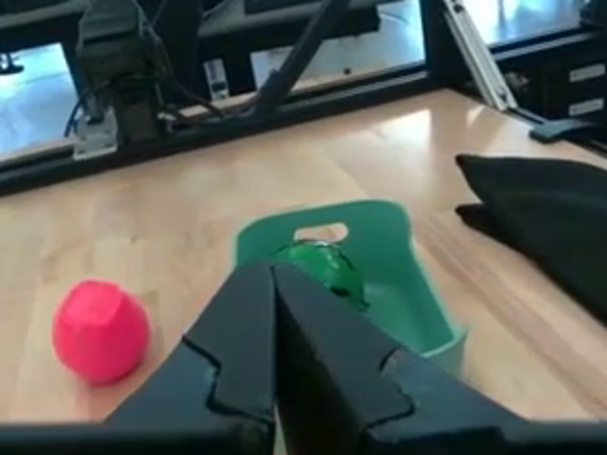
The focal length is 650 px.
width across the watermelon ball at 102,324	6 cm
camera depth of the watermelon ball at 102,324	36 cm
